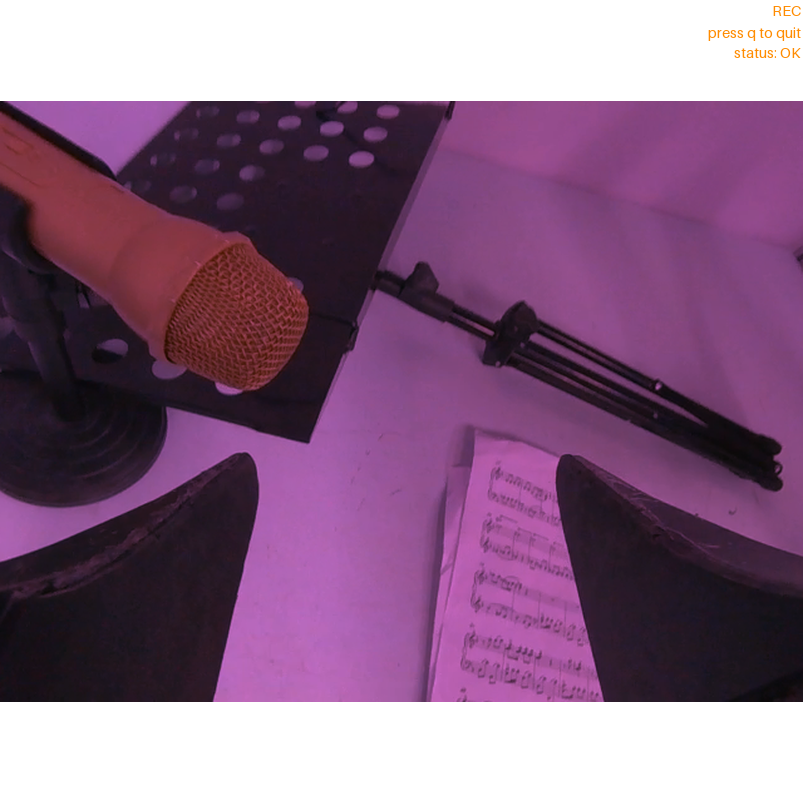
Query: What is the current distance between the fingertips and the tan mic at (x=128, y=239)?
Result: 11.0cm.
